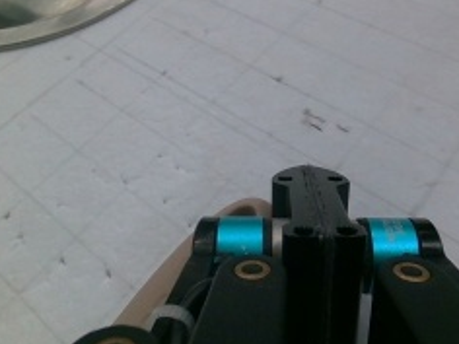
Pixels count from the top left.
Is the spot at x=454, y=8 nearer to the camera than the spot at x=322, y=323, or the other way round? the spot at x=322, y=323
I'm checking: the spot at x=401, y=261 further than 5 cm from the camera? yes
What distance is the spot at x=370, y=45 from the camera at? around 14.4 cm
How far back from the lens is the spot at x=267, y=135? around 12.9 cm
Depth of the spot at x=59, y=200 from the viewer? around 12.8 cm
